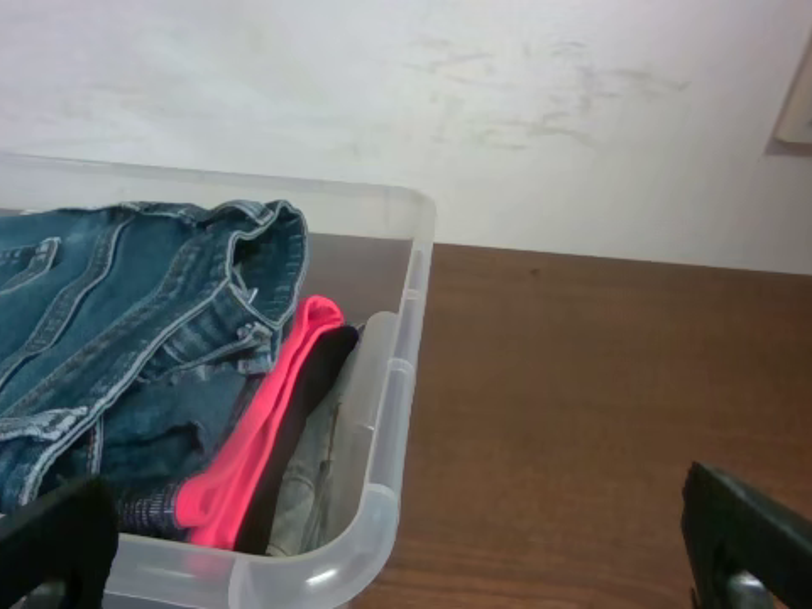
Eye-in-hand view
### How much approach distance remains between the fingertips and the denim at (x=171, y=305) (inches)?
Around 6.2 inches.

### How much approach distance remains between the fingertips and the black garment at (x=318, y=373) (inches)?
Around 7.0 inches.

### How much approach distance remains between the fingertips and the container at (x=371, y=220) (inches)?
Around 10.8 inches.

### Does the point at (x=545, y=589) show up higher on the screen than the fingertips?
No.

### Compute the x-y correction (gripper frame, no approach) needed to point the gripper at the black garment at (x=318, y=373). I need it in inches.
Left: 1.2 inches, then down: 3.3 inches.

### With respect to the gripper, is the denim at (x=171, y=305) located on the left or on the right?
Left.

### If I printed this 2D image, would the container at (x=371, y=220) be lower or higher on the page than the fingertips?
Higher.

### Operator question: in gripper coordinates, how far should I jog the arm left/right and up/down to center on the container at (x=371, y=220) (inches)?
Left: 0.2 inches, then down: 1.1 inches.

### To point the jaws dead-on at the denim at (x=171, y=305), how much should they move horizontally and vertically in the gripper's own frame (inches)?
Left: 3.8 inches, then down: 1.4 inches.

